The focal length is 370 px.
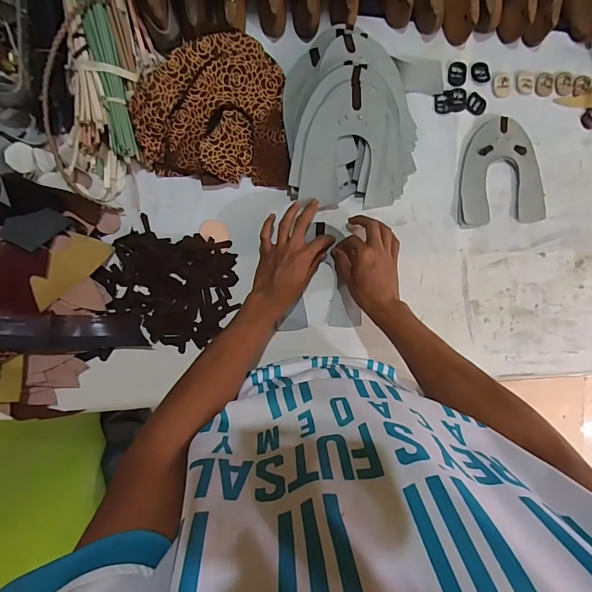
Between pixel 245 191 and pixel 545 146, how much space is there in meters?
0.512

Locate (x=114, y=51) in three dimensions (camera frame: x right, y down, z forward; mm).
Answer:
(-233, -315, 477)

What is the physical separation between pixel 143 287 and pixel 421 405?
420 millimetres

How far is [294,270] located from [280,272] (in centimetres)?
2.0

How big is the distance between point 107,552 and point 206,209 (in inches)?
17.54

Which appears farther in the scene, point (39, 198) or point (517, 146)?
point (517, 146)

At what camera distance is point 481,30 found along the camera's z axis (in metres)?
0.567

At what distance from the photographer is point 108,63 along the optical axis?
0.469m

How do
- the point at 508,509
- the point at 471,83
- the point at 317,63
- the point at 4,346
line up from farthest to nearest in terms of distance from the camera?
the point at 471,83
the point at 317,63
the point at 4,346
the point at 508,509

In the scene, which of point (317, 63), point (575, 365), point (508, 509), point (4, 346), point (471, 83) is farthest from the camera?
point (575, 365)

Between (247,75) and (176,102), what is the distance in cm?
10.8

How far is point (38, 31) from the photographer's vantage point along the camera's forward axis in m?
0.503

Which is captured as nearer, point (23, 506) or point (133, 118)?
point (133, 118)

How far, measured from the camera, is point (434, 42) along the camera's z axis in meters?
0.590

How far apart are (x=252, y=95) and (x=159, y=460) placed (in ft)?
1.586

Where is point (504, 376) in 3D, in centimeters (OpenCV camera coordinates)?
(36.3, 14.1, 64.6)

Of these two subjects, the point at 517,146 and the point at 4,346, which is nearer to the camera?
the point at 4,346

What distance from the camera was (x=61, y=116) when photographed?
0.495m

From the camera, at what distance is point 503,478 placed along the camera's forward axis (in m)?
0.252

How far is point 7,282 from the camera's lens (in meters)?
0.465

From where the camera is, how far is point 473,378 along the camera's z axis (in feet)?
1.239

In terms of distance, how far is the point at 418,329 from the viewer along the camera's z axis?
0.450 meters

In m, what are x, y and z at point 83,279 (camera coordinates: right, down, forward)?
(-0.293, -0.023, 0.512)
